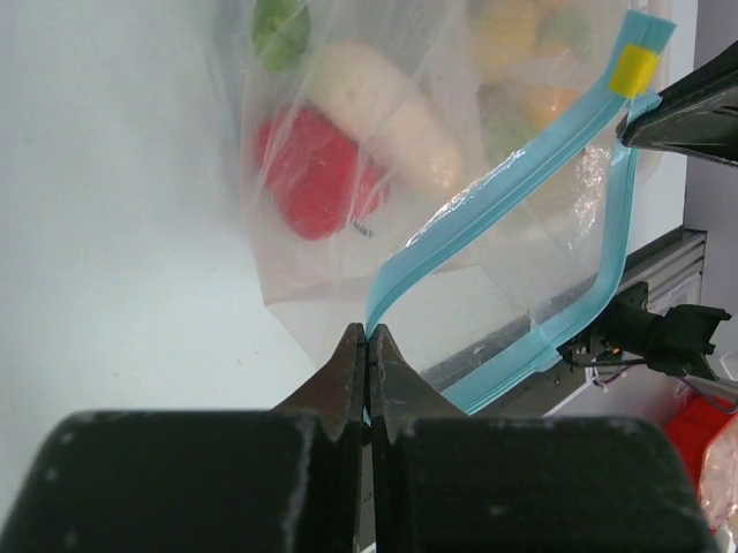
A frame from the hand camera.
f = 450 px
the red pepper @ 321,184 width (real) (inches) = 3.5
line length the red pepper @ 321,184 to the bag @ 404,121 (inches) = 3.0
